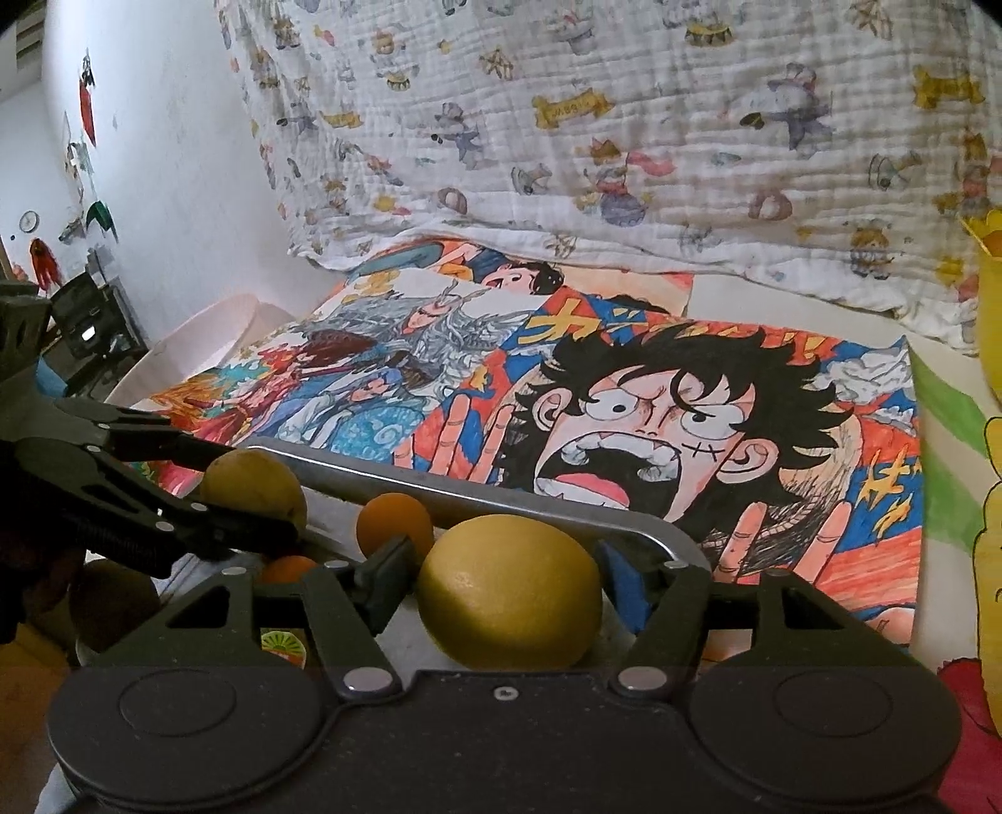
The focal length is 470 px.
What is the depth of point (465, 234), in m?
0.462
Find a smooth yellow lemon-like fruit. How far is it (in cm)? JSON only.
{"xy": [506, 590], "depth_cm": 11.3}
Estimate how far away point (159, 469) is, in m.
0.293
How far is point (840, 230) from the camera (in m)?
0.268
